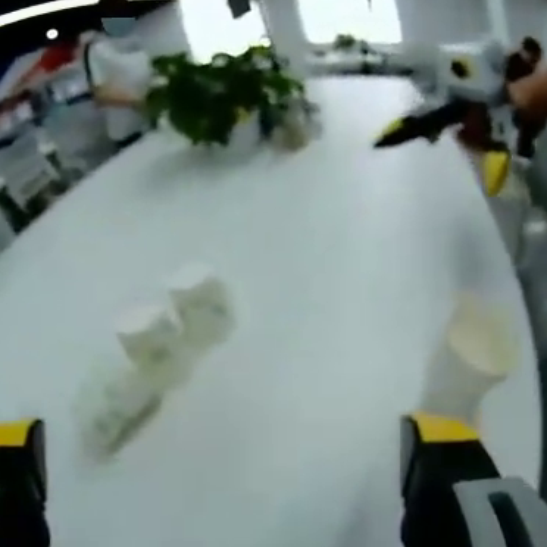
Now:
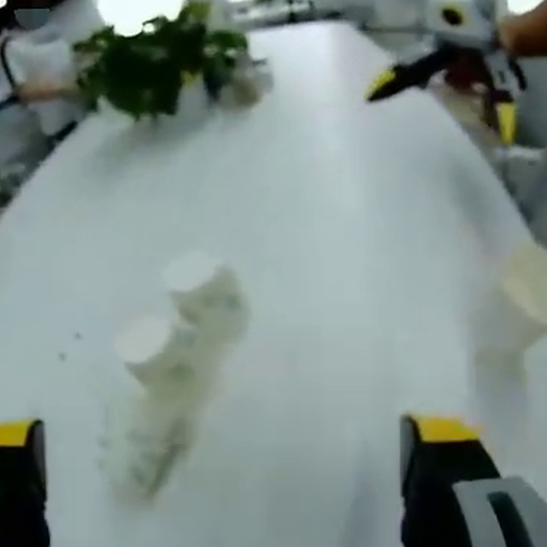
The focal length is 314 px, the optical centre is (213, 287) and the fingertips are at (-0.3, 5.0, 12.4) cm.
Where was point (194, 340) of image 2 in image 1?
[177, 331]
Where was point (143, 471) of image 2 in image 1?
[106, 423]
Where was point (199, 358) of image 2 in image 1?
[179, 347]
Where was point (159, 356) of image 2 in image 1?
[145, 334]
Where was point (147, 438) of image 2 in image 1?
[120, 396]
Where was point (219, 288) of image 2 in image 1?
[207, 295]
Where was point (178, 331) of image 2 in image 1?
[165, 320]
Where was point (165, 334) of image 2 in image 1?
[155, 318]
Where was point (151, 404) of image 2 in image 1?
[133, 376]
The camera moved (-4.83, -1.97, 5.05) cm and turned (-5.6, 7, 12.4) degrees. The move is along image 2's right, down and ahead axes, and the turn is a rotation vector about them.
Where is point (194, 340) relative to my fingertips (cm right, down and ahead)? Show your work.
Match in image 1: (177, 331)
Lens distortion: small
Corrected for the turn = (177, 331) rotated by (5.6, -7, -12.4) degrees = (145, 312)
Shift in x = 145 - 194 = -49 px
Pixels from centre = 145 - 213 = -68 px
Depth = (focal length * move right - pixels from centre * move ahead) / shift = (314 * (-4.83) - (-68) * 5.05) / (-49) = (-1516.62 - (-343.4)) / (-49) = -1173.22 / (-49) = 23.9 cm
Right of the camera = (x - centre x) * depth / focal length = (194 - 213) * 23.9 / 314 = -1.4 cm
Down from the camera = (y - centre y) * depth / focal length = (340 - 287) * 23.9 / 314 = 4.0 cm
From the fingertips = (right, down, depth) - fingertips = (-1.4, 4.0, 23.9) - (-0.3, 5.0, 12.4) = (-1.1, -1.0, 11.5) cm
Would closing now pinch that exact spot? no
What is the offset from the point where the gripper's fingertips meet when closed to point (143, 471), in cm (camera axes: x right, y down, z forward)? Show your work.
Match in image 1: (106, 423)
Lens distortion: too large to triangulate
Depth by eye ~ 20.8 cm
Right of the camera ~ -5.4 cm
Down from the camera ~ 14.2 cm
From the fingertips = (right, down, depth) - fingertips = (-5.4, 14.2, 20.8) - (-0.3, 5.0, 12.4) = (-5.1, 9.2, 8.4) cm
Would closing now pinch that exact spot? no
